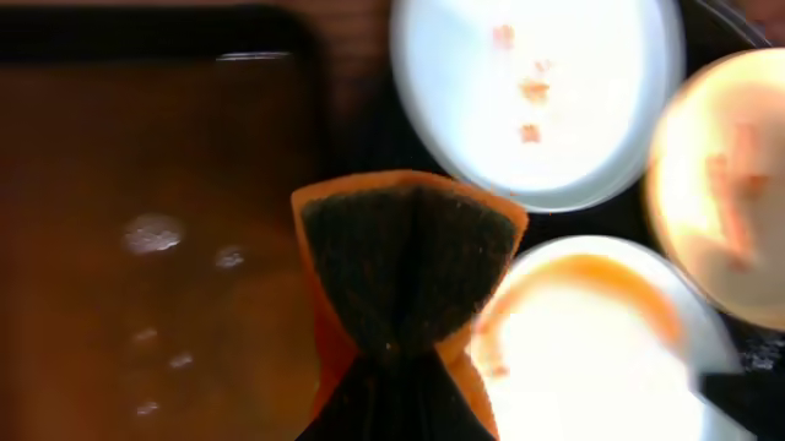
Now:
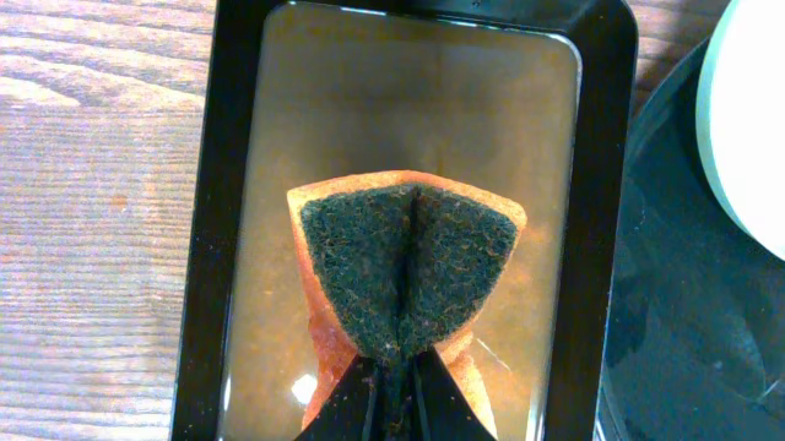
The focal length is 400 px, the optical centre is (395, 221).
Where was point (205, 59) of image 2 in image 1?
out of view
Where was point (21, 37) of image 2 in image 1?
out of view
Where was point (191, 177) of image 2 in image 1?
out of view
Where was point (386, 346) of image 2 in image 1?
moved
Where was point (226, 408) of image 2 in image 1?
out of view
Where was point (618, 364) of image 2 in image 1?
hidden
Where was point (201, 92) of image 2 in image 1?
out of view
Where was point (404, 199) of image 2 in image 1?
moved
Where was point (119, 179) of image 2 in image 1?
out of view
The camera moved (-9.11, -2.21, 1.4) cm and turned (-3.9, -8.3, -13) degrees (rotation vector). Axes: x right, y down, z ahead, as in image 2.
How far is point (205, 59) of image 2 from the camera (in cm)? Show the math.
Same point in image 1: out of view, so can't triangulate
Depth ~ 20.9 cm
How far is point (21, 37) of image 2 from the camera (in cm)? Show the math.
Same point in image 1: out of view, so can't triangulate
Depth ~ 20.5 cm
